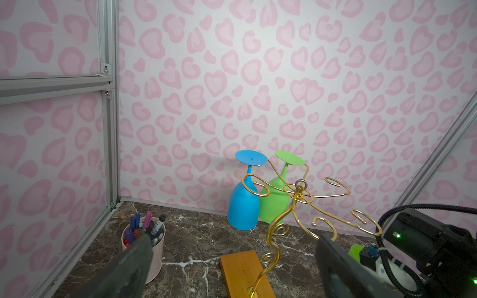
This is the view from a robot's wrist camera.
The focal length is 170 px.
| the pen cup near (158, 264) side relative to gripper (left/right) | Left |
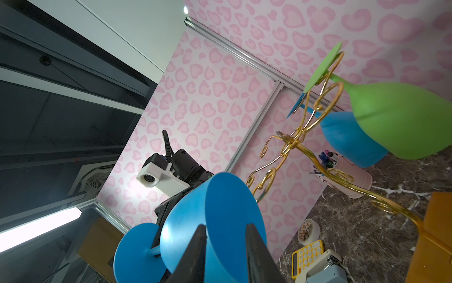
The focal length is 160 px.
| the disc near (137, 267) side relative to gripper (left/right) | Left |
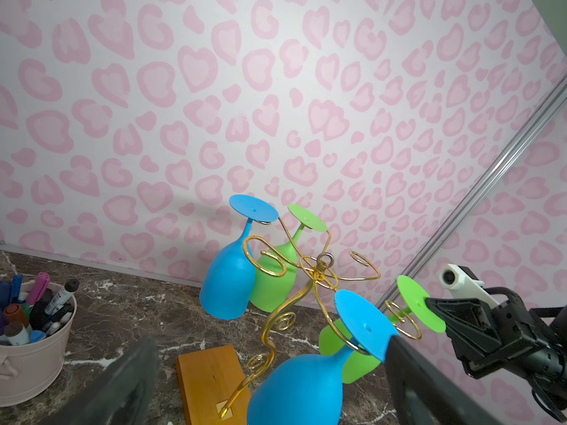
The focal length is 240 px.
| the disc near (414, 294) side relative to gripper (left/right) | Right |
